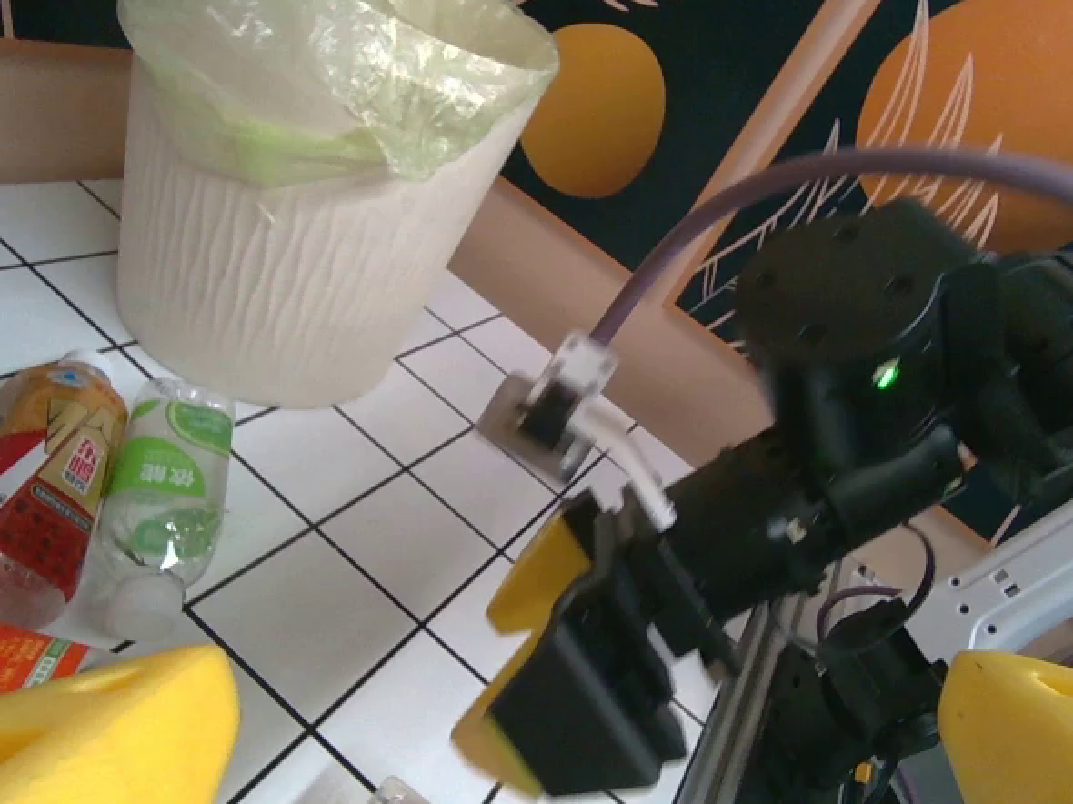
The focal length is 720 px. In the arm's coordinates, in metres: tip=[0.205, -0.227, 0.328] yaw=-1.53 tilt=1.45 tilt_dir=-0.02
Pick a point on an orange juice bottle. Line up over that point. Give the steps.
Orange juice bottle: pixel (62, 413)
Spot straight below the gripper: below the image
Error right in the image ≈ -0.184 m
Error up in the image ≈ 0.254 m
Image right, in the arm's axes = (cos(yaw), sin(yaw)) = (cos(-1.53), sin(-1.53)) = (0.041, -0.999)
Image up, in the arm's axes = (-sin(yaw), cos(yaw)) = (0.999, 0.041)
Move = error right × image right + error up × image up = -0.184 × (0.041, -0.999) + 0.254 × (0.999, 0.041) = (0.246, 0.194) m
Goal = tip + move = (0.205, -0.227) + (0.246, 0.194) = (0.451, -0.033) m
Length of the move = √(0.246² + 0.194²) = 0.313 m
Lined up before moving (within 0.02 m)? 0.313 ≥ 0.02, so no
